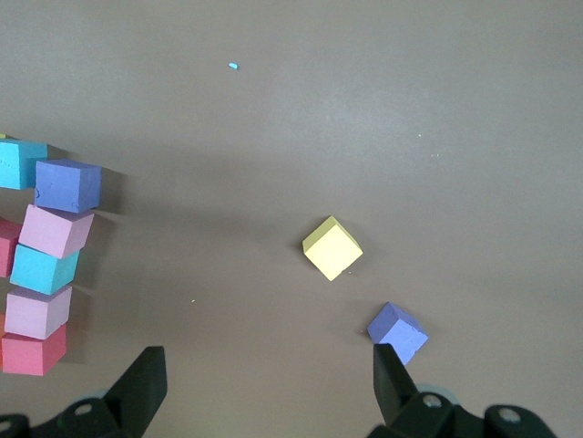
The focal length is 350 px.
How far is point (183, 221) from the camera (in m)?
0.547
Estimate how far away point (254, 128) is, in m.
0.517
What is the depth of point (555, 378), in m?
0.620
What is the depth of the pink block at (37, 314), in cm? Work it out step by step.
Real size ≈ 6.8 cm
Edges: (36, 338), (39, 293)
Size in pixels = √((39 - 36)² + (338 - 293)²) = 45 px
Distance = focal length × real size / size in pixels = 350 × 6.8 / 45 = 52.9 cm
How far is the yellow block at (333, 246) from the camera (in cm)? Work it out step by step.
Real size ≈ 6.6 cm
Edges: (314, 264), (348, 233)
Size in pixels = √((348 - 314)² + (264 - 233)²) = 46 px
Distance = focal length × real size / size in pixels = 350 × 6.6 / 46 = 50.2 cm
